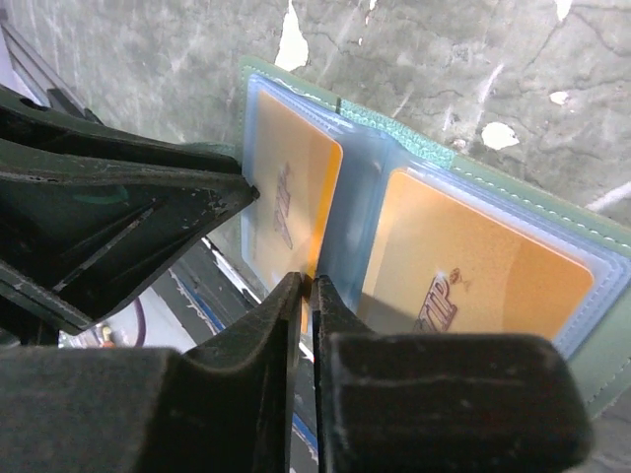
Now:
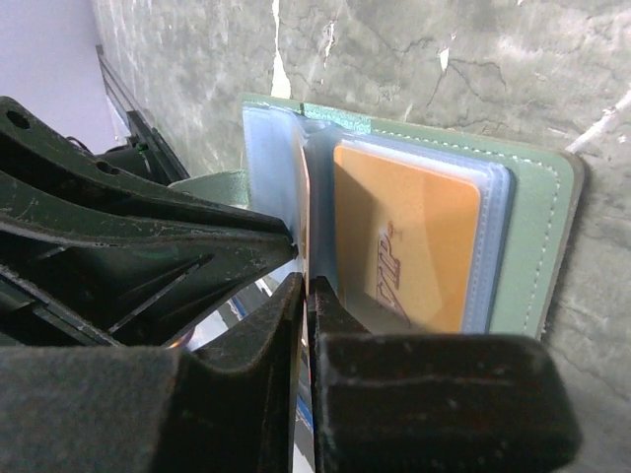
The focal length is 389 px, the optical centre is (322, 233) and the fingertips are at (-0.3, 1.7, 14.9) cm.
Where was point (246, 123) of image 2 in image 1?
[251, 94]
